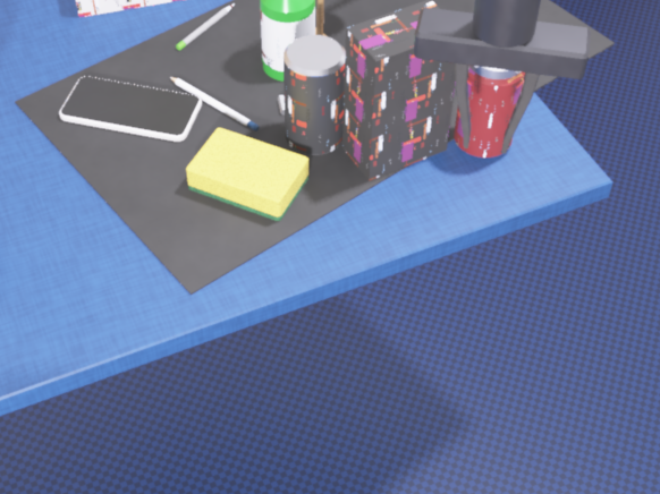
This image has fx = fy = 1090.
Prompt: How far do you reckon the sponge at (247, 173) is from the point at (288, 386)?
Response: 1.00m

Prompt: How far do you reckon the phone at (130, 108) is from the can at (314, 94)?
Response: 0.24m

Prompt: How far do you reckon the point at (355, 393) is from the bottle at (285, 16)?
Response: 1.02m

